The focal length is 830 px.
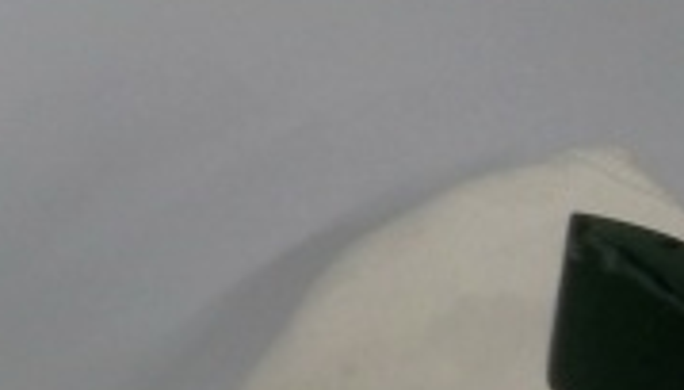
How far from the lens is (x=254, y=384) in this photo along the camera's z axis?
0.150m

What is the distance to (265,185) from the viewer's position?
22.4 cm

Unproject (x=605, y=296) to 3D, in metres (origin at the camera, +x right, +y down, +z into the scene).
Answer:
(0.026, 0.010, 0.091)

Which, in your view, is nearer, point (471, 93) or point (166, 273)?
point (166, 273)

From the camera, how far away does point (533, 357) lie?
181 millimetres

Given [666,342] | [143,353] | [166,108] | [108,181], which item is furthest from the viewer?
[166,108]

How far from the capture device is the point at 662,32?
0.942 ft

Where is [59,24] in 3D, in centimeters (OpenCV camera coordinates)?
(-9.0, -5.5, 25.5)

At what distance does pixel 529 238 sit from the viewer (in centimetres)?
19.8

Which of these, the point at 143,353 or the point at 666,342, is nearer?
the point at 666,342

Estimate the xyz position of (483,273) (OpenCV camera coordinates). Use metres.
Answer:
(0.030, 0.017, 0.192)

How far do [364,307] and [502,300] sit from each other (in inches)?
1.35

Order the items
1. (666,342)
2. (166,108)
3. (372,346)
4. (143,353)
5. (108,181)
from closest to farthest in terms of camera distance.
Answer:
1. (666,342)
2. (372,346)
3. (143,353)
4. (108,181)
5. (166,108)

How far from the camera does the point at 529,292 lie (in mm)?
191

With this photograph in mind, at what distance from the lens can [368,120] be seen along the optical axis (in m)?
0.245

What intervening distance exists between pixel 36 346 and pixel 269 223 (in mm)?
67

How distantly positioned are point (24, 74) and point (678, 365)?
0.207m

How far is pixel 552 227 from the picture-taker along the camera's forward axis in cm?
19.9

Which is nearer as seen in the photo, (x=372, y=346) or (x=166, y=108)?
(x=372, y=346)

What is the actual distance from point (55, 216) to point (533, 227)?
11.6 cm

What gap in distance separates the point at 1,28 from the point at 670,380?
228 mm

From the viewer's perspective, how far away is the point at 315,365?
0.156 meters

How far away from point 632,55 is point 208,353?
167mm
